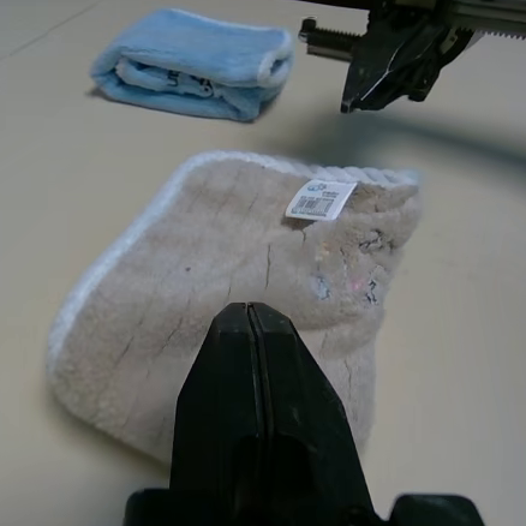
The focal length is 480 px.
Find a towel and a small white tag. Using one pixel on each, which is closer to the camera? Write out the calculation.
Towel: pixel (184, 63), depth ≈ 38.5 cm
Small white tag: pixel (320, 201), depth ≈ 23.7 cm
Compare the depths: 23.7 < 38.5
Answer: small white tag
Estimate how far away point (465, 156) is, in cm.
36.7
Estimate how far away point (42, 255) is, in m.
0.286
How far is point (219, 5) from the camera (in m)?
0.615
